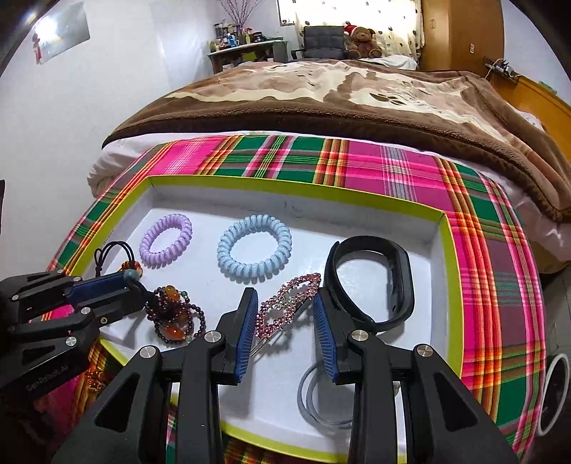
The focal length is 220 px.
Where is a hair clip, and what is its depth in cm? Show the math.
Location: (286, 311)
Opposite edges: (270, 297), (291, 321)
Span in pixels = √((291 - 270)² + (321 - 297)²) = 32 px
Physical span ≈ 1.9 cm
Distance from the camera = focal length · physical span / span in pixels = 220 · 1.9 / 32 = 13.1 cm
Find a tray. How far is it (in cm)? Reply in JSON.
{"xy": [448, 257], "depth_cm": 10.8}
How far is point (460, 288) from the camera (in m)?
0.087
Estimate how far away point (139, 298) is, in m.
0.121
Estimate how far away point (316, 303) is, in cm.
11.0
